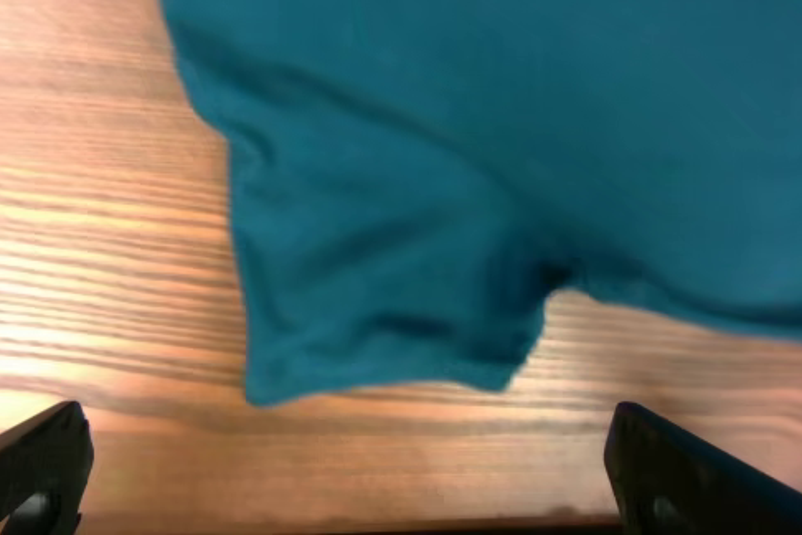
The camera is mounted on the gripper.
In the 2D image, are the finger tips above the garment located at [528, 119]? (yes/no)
No.
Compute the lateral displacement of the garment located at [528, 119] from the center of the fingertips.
Roughly 0.091 m right.
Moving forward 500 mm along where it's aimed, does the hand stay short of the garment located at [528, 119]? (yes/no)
No
